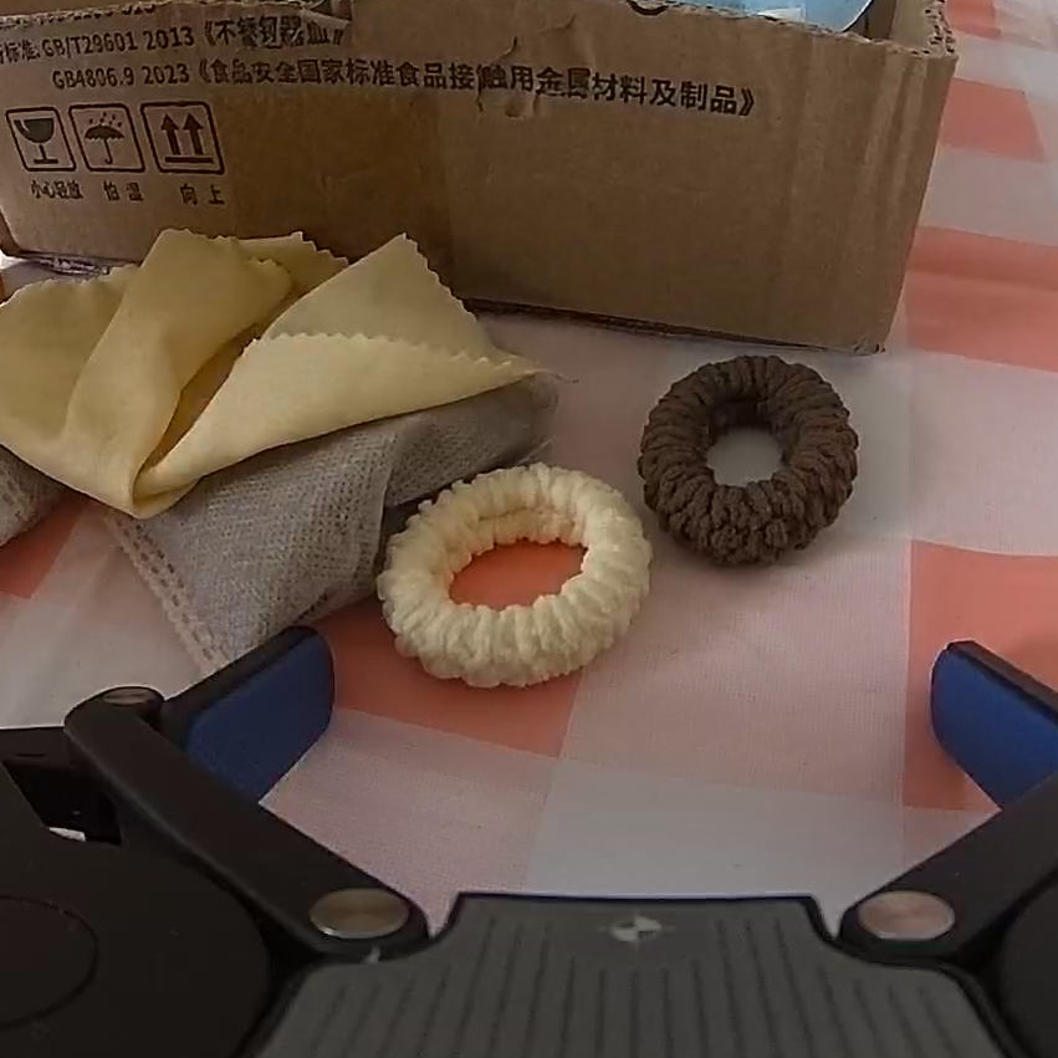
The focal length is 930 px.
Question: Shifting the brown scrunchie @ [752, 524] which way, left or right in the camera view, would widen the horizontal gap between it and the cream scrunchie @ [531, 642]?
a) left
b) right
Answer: b)

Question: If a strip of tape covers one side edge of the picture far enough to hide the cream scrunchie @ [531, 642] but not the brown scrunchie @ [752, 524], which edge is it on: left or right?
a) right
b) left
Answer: b)

